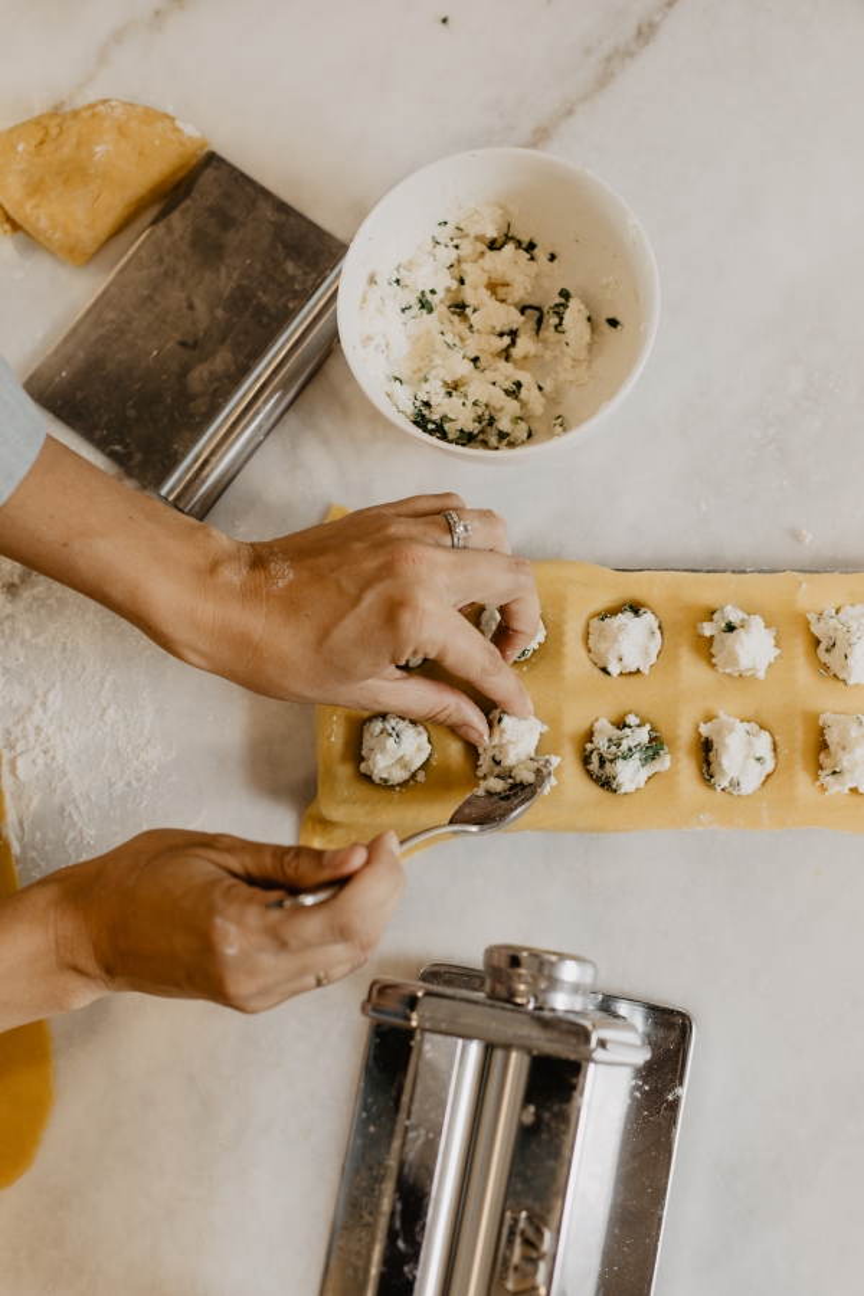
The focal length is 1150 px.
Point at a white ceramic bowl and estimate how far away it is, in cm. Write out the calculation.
Pixel: (558, 226)
Edges: (370, 212), (655, 327)
Span in pixels = sqrt((655 - 370)^2 + (327 - 212)^2) = 307 px
Physical span ≈ 14.1 cm
Distance = focal length * physical span / span in pixels = 1150 * 14.1 / 307 = 52.8 cm
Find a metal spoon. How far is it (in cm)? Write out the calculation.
Pixel: (458, 824)
Edges: (268, 907), (550, 778)
Span in pixels = sqrt((550 - 268)^2 + (907 - 778)^2) = 310 px
Physical span ≈ 14.0 cm
Distance = focal length * physical span / span in pixels = 1150 * 14.0 / 310 = 51.9 cm
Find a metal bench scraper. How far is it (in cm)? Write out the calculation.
Pixel: (198, 337)
Edges: (120, 464), (281, 202)
Span in pixels = sqrt((281 - 120)^2 + (464 - 202)^2) = 308 px
Physical span ≈ 14.9 cm
Distance = focal length * physical span / span in pixels = 1150 * 14.9 / 308 = 55.6 cm
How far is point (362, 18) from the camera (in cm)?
59.4
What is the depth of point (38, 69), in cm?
59.8
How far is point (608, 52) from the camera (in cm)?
58.5
